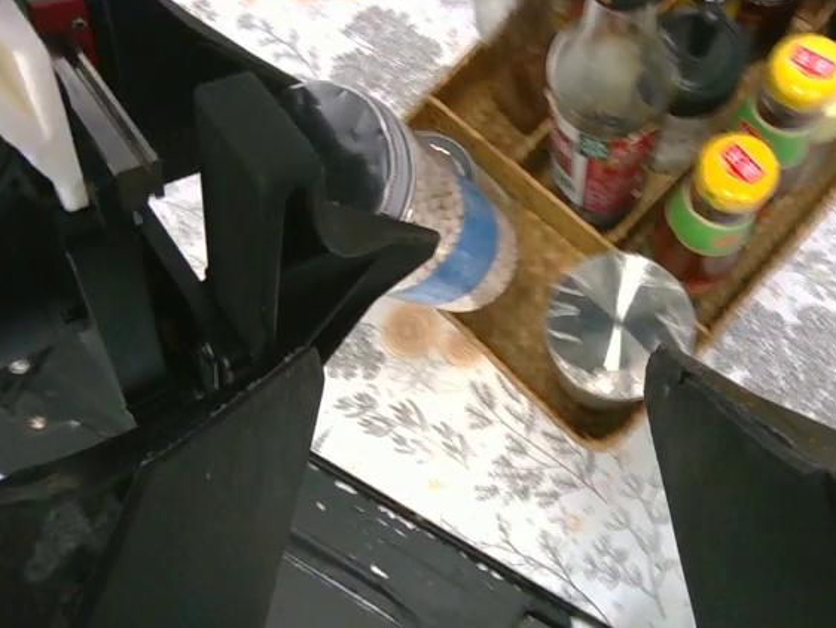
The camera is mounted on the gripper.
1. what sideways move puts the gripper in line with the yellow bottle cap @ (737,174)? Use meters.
right: 0.108 meters
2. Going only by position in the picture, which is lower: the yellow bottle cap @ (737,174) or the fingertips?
the fingertips
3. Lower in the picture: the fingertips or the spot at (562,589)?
the spot at (562,589)
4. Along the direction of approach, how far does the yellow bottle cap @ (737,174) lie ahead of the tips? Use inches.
~5.0 inches
